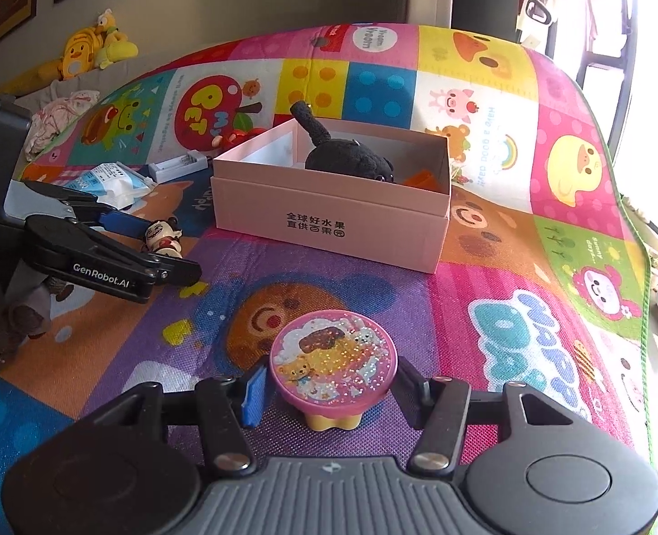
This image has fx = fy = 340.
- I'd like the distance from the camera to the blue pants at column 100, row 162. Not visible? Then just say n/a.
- n/a
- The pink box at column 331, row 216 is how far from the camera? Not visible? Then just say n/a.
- 26.2 centimetres
